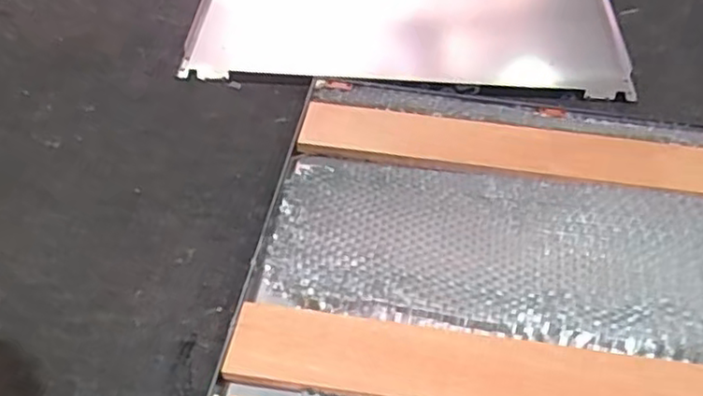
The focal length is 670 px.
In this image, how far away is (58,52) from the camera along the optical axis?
2.769 feet

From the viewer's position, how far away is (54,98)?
0.79m

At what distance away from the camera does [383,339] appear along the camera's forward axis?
578 mm

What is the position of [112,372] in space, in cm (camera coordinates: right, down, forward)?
(-19.8, 14.4, 57.2)

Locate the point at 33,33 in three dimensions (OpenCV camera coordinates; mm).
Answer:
(-408, -212, 866)

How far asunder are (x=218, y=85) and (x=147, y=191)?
0.17m

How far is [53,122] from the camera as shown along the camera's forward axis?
2.502ft

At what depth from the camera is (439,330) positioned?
584mm

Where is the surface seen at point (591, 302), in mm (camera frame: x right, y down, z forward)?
(215, 93, 600)

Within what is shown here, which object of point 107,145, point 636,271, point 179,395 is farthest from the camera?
point 107,145

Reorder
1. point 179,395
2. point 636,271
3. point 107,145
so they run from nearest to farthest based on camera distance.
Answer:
1. point 179,395
2. point 636,271
3. point 107,145

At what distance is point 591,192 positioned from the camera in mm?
678

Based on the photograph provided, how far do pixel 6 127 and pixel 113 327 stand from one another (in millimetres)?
301

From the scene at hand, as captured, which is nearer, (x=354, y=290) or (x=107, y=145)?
(x=354, y=290)

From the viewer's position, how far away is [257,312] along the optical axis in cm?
59.5

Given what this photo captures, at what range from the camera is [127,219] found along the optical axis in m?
0.68

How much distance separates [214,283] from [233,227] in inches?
2.60

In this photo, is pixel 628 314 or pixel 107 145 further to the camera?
pixel 107 145

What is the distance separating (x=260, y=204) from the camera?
0.69 metres

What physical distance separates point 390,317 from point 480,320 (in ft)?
0.26

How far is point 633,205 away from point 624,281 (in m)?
0.10

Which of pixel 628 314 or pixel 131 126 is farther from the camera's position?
pixel 131 126

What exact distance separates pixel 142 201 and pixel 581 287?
438mm
